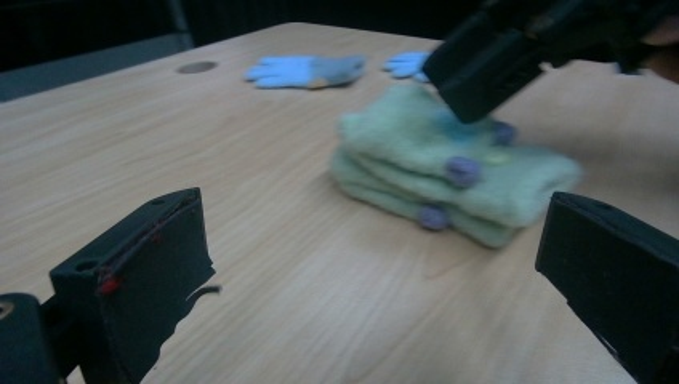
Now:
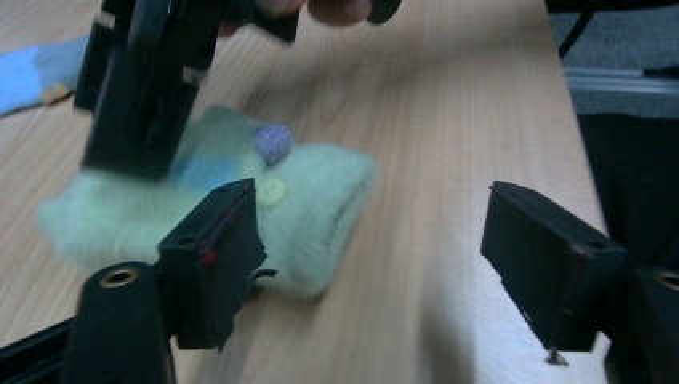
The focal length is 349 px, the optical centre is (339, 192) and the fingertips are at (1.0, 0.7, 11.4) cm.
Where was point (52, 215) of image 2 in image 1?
[349, 120]
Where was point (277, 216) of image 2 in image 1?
[500, 171]
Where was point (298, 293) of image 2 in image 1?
[482, 241]
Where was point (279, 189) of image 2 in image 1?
[503, 157]
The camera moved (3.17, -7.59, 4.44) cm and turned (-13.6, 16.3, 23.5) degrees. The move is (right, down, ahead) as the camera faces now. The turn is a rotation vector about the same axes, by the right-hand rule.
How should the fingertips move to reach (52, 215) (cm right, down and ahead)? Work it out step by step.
Match in image 1: (349, 120)
Lens distortion: small
Without the rotation = (349, 120) rotated by (13.6, -16.3, -23.5) degrees = (194, 48)
Disparity in y = 48 - 215 = -167 px
Pixels from centre = 48 - 192 = -144 px
Depth = (focal length * move down - pixels from centre * move ahead) / disparity = (349 * (-7.59) - (-144) * 4.44) / (-167) = (-2648.91 - (-639.36)) / (-167) = -2009.55 / (-167) = 12.0 cm
Right of the camera = (x - centre x) * depth / focal length = (52 - 339) * 12.0 / 349 = -9.9 cm
Down from the camera = (y - centre y) * depth / focal length = (215 - 192) * 12.0 / 349 = 0.8 cm
Offset = (right, down, depth) - fingertips = (-9.9, 0.8, 12.0) - (1.0, 0.7, 11.4) = (-10.9, 0.1, 0.6) cm
If I closed now, would that point be between the fingertips? no
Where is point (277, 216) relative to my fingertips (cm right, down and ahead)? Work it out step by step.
Match in image 1: (500, 171)
Lens distortion: small
Without the rotation = (500, 171) rotated by (13.6, -16.3, -23.5) degrees = (362, 49)
Disparity in y = 49 - 216 = -167 px
Pixels from centre = 49 - 192 = -143 px
Depth = (focal length * move down - pixels from centre * move ahead) / disparity = (349 * (-7.59) - (-143) * 4.44) / (-167) = (-2648.91 - (-634.92)) / (-167) = -2013.99 / (-167) = 12.1 cm
Right of the camera = (x - centre x) * depth / focal length = (277 - 339) * 12.1 / 349 = -2.1 cm
Down from the camera = (y - centre y) * depth / focal length = (216 - 192) * 12.1 / 349 = 0.8 cm
Offset = (right, down, depth) - fingertips = (-2.1, 0.8, 12.1) - (1.0, 0.7, 11.4) = (-3.1, 0.1, 0.7) cm
If I closed now, would that point be between the fingertips? maybe
